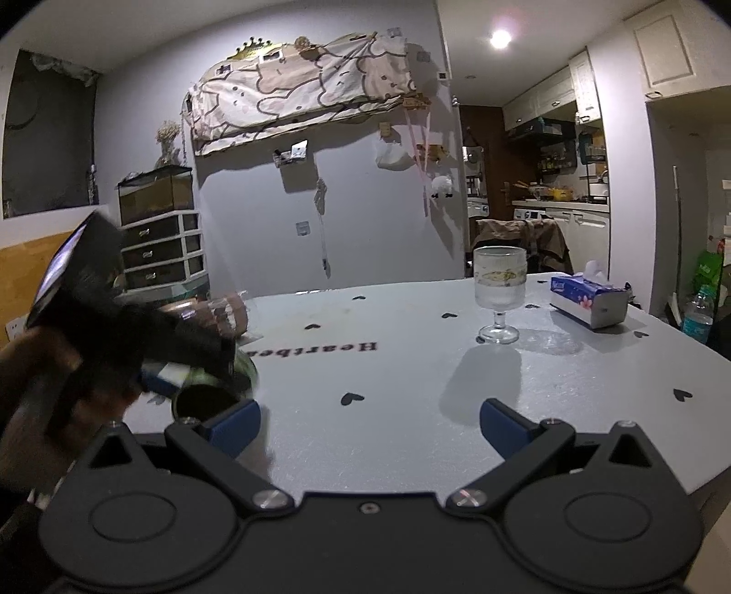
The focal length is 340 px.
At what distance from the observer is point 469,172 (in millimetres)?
3185

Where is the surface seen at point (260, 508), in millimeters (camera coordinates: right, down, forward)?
(-21, 35, 52)

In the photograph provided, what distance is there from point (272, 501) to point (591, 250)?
7.896 feet

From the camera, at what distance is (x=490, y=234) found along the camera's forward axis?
4.276 ft

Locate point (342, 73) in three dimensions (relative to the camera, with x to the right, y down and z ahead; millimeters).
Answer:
(-121, -973, 1105)

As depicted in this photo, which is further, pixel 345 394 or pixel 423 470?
pixel 345 394

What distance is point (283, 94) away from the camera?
3.699 feet

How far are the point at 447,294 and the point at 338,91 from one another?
99.7cm

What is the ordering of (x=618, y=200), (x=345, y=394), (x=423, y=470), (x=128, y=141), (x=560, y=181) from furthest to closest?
(x=560, y=181)
(x=618, y=200)
(x=128, y=141)
(x=345, y=394)
(x=423, y=470)

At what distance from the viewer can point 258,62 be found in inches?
42.78

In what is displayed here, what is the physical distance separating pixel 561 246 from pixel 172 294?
1.58 m

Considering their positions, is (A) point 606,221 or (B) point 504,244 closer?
(B) point 504,244

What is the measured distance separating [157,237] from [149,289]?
0.713ft

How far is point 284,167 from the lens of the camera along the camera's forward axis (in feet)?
4.13

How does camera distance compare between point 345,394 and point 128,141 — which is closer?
point 345,394

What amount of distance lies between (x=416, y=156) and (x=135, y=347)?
4.244ft

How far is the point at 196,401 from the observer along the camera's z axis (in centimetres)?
20.7

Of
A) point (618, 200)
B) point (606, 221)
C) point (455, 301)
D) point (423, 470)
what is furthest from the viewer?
point (606, 221)

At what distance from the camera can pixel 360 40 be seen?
1.06 metres

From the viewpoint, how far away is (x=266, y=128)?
3.828ft

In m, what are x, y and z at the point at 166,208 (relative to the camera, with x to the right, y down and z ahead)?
(-0.821, -0.433, 1.126)

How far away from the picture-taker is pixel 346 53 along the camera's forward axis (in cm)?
107.9

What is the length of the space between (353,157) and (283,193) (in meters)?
0.32
